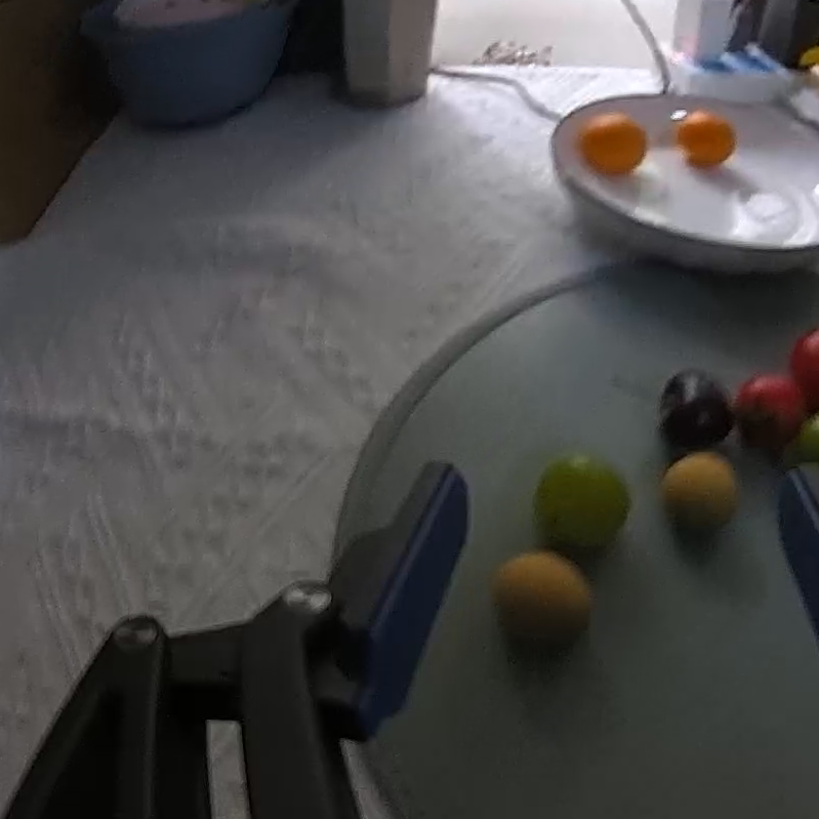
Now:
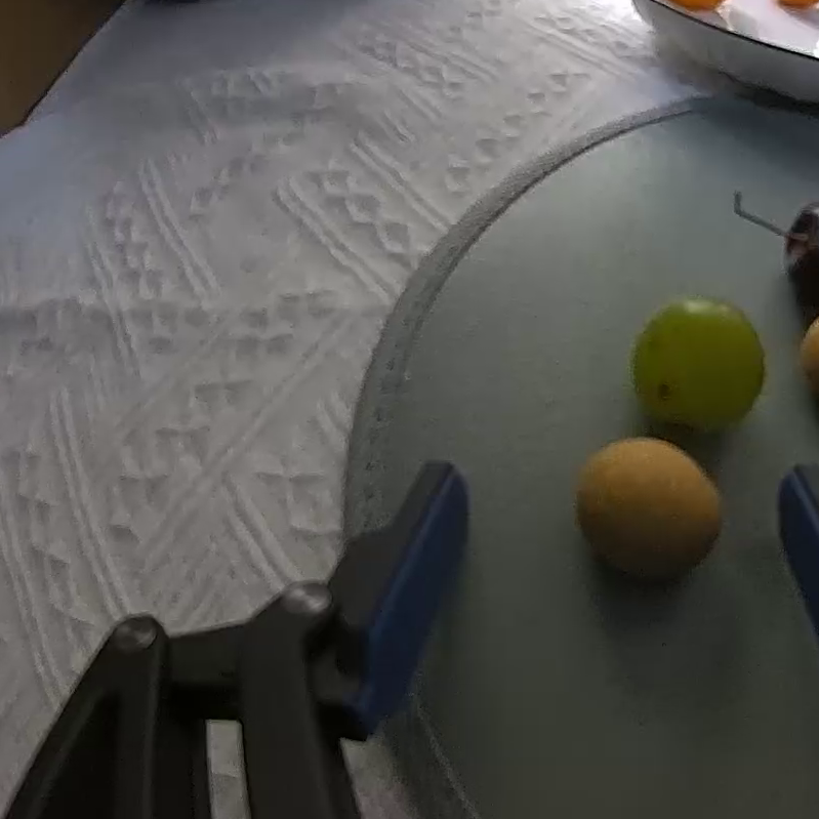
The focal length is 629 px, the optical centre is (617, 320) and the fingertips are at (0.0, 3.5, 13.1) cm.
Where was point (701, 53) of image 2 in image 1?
[607, 227]
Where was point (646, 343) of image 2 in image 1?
[541, 488]
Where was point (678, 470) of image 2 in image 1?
[560, 577]
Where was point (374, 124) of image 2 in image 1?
[341, 284]
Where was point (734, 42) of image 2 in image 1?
[631, 224]
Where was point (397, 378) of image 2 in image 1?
[365, 503]
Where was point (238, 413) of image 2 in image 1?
[247, 522]
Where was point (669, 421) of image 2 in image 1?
[559, 540]
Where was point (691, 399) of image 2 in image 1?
[572, 527]
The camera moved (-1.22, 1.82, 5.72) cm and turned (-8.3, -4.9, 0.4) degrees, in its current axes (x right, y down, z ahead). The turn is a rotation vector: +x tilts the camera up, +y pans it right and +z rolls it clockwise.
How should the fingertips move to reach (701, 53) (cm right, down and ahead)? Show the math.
Match in image 1: (607, 227)
Lens distortion: too large to triangulate
Depth ≈ 22.6 cm
Right of the camera ≈ 3.3 cm
Down from the camera ≈ -10.3 cm
From the fingertips = (right, down, depth) − fingertips = (3.3, -10.3, 22.6) − (0.0, 3.5, 13.1) = (3.3, -13.8, 9.5) cm
Between the fingers? no
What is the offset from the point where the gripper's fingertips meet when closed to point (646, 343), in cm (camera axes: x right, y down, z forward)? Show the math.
Match in image 1: (541, 488)
Lens distortion: too large to triangulate
Depth ≈ 13.2 cm
Right of the camera = (x − centre x) × depth ÷ focal length = (646 − 617) × 13.2 ÷ 629 = 0.6 cm
Down from the camera = (y − centre y) × depth ÷ focal length = (343 − 320) × 13.2 ÷ 629 = 0.5 cm
From the fingertips = (right, down, depth) − fingertips = (0.6, 0.5, 13.2) − (0.0, 3.5, 13.1) = (0.6, -3.0, 0.1) cm
Between the fingers? no
